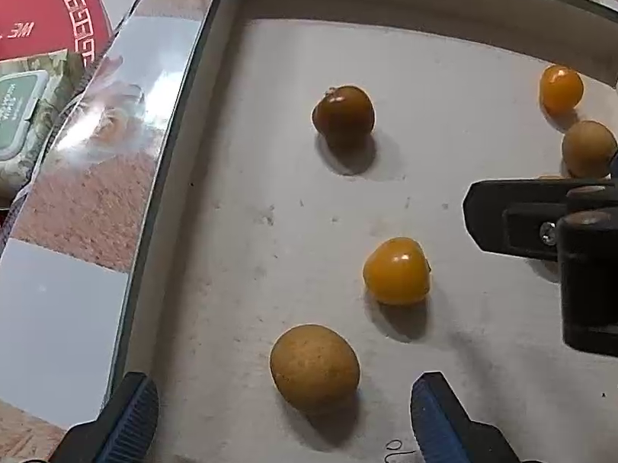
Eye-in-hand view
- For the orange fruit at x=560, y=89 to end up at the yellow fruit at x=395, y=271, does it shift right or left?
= left
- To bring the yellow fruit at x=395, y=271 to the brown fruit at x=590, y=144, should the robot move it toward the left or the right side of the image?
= right
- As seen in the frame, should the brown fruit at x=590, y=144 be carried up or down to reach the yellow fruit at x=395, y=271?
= down
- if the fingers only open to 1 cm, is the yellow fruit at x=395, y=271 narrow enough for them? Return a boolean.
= False
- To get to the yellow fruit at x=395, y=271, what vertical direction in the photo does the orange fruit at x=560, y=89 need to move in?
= down
